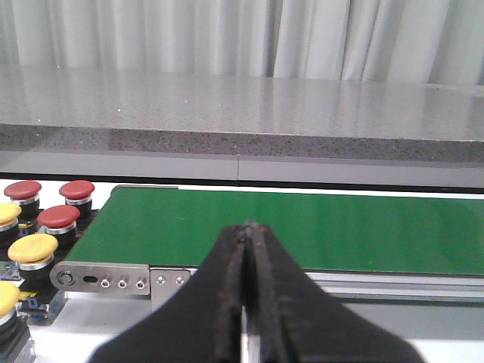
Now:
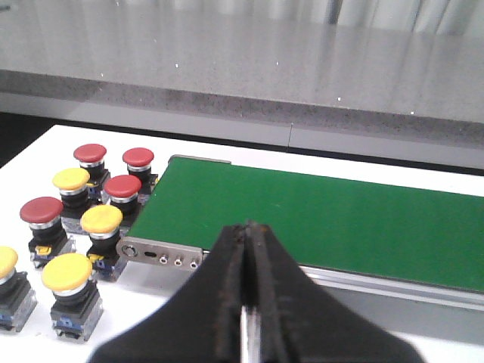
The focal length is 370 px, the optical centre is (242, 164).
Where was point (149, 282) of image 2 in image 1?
[91, 320]
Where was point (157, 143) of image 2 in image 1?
[100, 186]
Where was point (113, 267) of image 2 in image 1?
[47, 306]
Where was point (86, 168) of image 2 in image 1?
[18, 204]
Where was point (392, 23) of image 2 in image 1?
[322, 74]
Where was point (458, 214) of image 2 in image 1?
[404, 213]
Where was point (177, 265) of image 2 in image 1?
[121, 287]
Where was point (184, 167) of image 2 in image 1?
[130, 194]
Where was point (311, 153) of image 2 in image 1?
[261, 184]
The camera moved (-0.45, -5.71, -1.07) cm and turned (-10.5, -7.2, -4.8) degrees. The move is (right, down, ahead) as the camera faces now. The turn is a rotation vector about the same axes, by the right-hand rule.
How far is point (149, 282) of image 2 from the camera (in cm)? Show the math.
In image 1: (91, 320)
Lens distortion: small
Corrected for the turn = (91, 320) rotated by (10.5, 7.2, 4.8) degrees = (141, 231)
Disparity in y = 231 - 282 = -51 px
Pixels from centre = 231 - 164 = 67 px
Depth = (focal length * move down - pixels from centre * move ahead) / disparity = (370 * (-5.71) - 67 * (-1.07)) / (-51) = (-2112.7 - (-71.69)) / (-51) = -2041.01 / (-51) = 40.0 cm
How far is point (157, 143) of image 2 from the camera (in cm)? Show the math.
In image 1: (100, 186)
Lens distortion: small
Corrected for the turn = (100, 186) rotated by (10.5, 7.2, 4.8) degrees = (152, 109)
Disparity in y = 109 - 143 = -34 px
Pixels from centre = 109 - 164 = -55 px
Depth = (focal length * move down - pixels from centre * move ahead) / disparity = (370 * (-5.71) - (-55) * (-1.07)) / (-34) = (-2112.7 - 58.85) / (-34) = -2171.55 / (-34) = 63.9 cm
